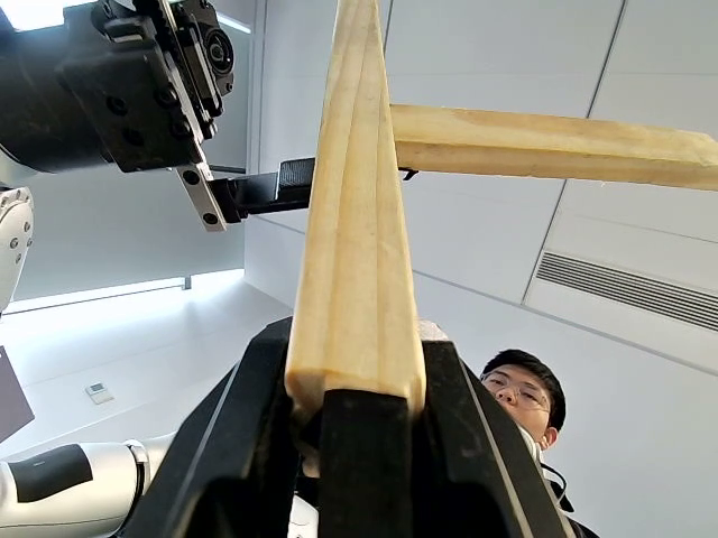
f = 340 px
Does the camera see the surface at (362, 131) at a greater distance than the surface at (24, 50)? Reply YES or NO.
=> NO.
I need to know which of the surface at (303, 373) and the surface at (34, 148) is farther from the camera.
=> The surface at (34, 148).
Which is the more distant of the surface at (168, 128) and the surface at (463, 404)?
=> The surface at (168, 128).
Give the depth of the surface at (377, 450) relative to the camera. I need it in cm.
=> ~5.7 centimeters.
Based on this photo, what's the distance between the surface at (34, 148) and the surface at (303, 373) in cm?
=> ~17.2 centimeters.
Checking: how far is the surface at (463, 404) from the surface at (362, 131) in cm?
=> ~8.3 centimeters.
